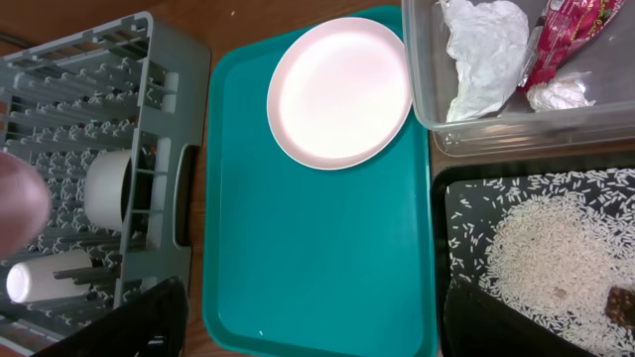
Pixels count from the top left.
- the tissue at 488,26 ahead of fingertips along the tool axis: 27 cm
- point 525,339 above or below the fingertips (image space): below
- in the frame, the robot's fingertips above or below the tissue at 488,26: below
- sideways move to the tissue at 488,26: right 16 cm
